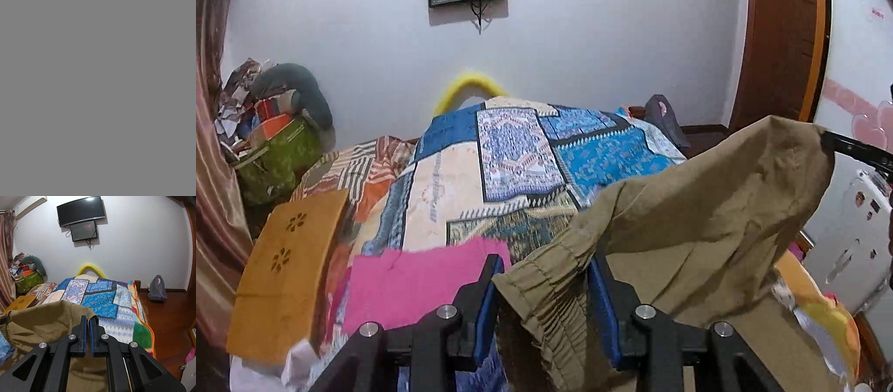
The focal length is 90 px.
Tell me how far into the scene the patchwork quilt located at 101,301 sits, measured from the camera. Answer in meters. 0.5 meters
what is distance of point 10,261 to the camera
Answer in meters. 1.2 meters
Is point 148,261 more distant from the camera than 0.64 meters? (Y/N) Y
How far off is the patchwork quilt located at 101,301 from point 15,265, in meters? 1.9 meters
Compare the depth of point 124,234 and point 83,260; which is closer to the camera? point 124,234
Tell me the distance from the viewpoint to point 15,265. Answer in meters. 1.3 meters
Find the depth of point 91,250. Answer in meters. 1.4 meters
